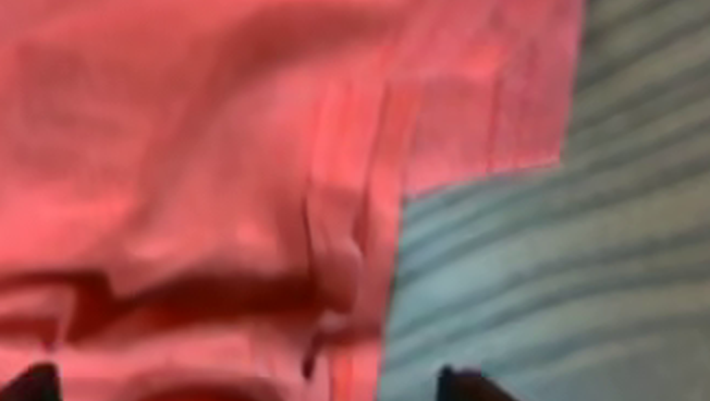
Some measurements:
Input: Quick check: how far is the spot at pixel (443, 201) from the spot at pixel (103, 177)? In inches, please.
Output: 4
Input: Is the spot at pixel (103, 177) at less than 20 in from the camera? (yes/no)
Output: Yes.
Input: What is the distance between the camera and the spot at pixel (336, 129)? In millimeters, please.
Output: 176
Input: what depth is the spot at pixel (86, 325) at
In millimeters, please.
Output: 232
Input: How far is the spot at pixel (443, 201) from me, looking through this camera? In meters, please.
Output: 0.18
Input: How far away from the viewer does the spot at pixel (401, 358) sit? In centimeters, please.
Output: 22
